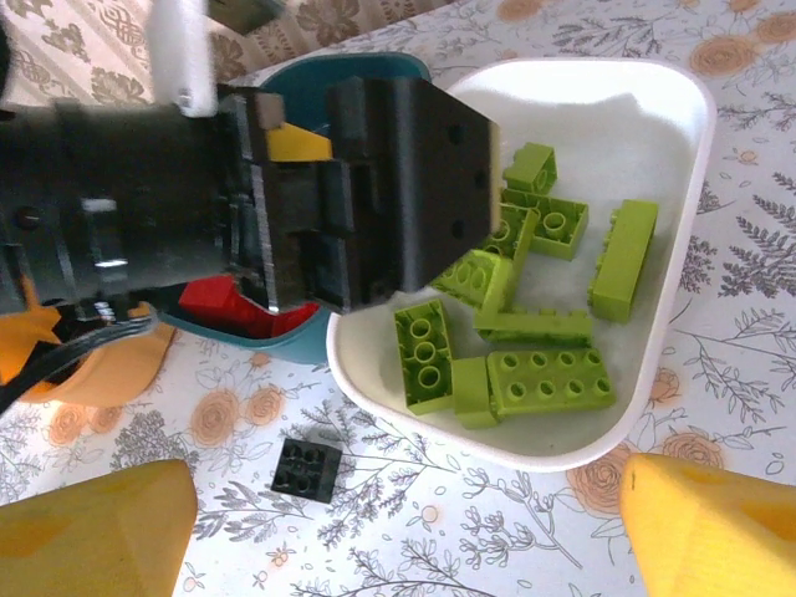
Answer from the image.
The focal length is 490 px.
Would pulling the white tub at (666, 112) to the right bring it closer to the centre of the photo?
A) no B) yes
A

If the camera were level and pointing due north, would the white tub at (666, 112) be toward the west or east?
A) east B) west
A

